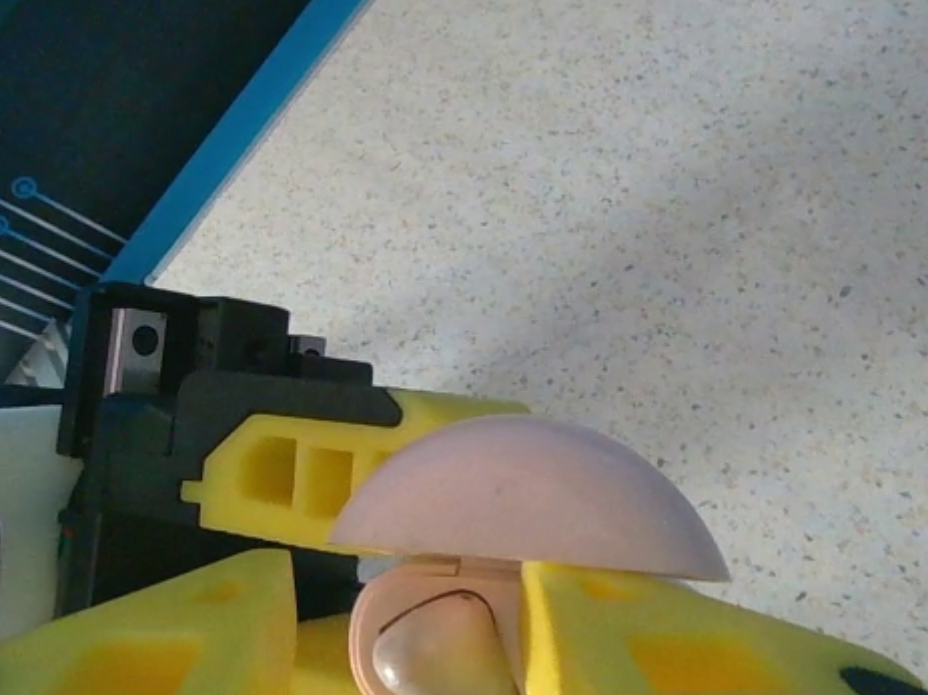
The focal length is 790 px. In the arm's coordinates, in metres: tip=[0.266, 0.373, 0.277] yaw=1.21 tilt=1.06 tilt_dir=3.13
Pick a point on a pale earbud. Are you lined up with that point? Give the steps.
Pale earbud: pixel (437, 657)
Going straight down, the gripper lands at: (442, 596)
Error right in the picture: about -0.002 m
Error up in the picture: about -0.007 m
Picture right, in the arm's axes = (cos(yaw), sin(yaw)) = (cos(1.21), sin(1.21)) = (0.353, 0.936)
Picture up, in the arm's axes = (-sin(yaw), cos(yaw)) = (-0.936, 0.353)
Move = error right * picture right + error up * picture up = -0.002 * (0.353, 0.936) + (-0.007) * (-0.936, 0.353) = (0.006, -0.004) m
New position = tip + move = (0.266, 0.373) + (0.006, -0.004) = (0.272, 0.369) m
Distance to move = sqrt(0.006^2 + (-0.004)^2) = 0.007 m
Lined up (within 0.02 m)? 0.007 < 0.02, so yes
